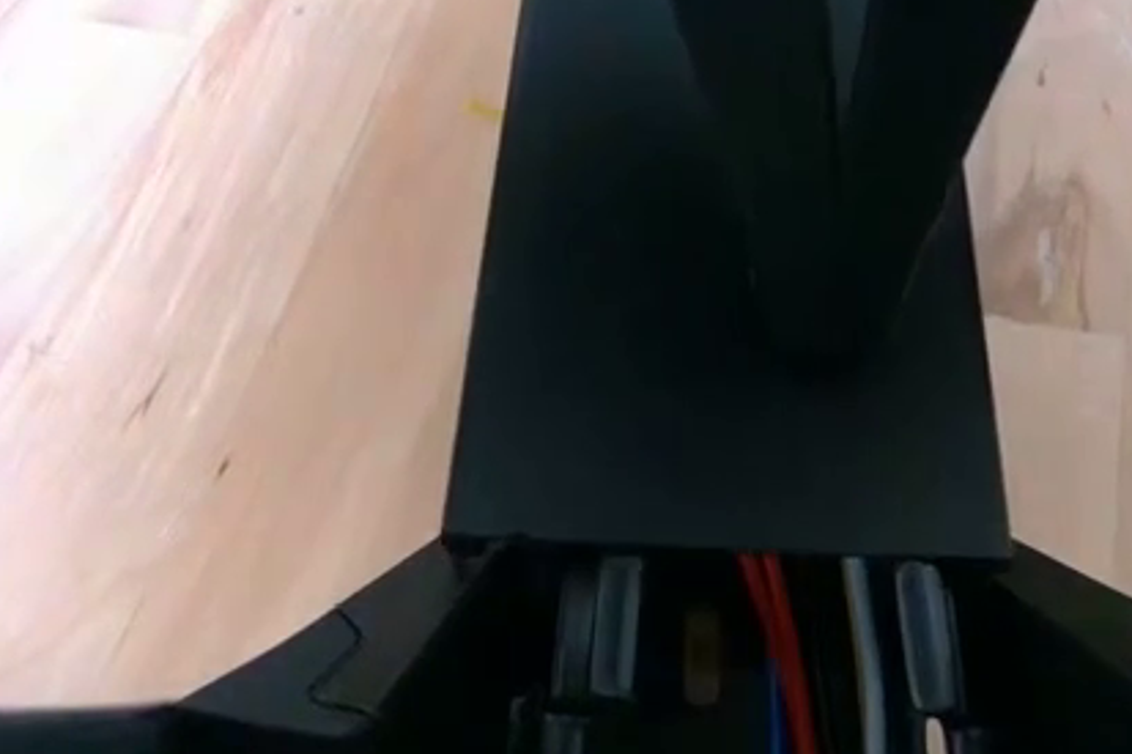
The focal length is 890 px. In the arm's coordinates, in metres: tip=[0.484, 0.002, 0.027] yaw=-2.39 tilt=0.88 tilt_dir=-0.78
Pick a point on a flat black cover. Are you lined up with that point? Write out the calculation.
Flat black cover: at (694, 412)
Going straight down, the gripper lands at: (728, 549)
Error right in the picture ≈ -0.004 m
Error up in the picture ≈ 0.005 m
Picture right, in the arm's axes = (cos(yaw), sin(yaw)) = (cos(-2.39), sin(-2.39)) = (-0.731, -0.683)
Picture up, in the arm's axes = (-sin(yaw), cos(yaw)) = (0.683, -0.731)
Move = error right × picture right + error up × picture up = -0.004 × (-0.731, -0.683) + 0.005 × (0.683, -0.731) = (0.006, -0.001) m
Goal = tip + move = (0.484, 0.002) + (0.006, -0.001) = (0.490, 0.001) m
Distance to move = √(0.006² + (-0.001)²) = 0.006 m
Lined up (within 0.02 m)? 0.006 < 0.02, so yes
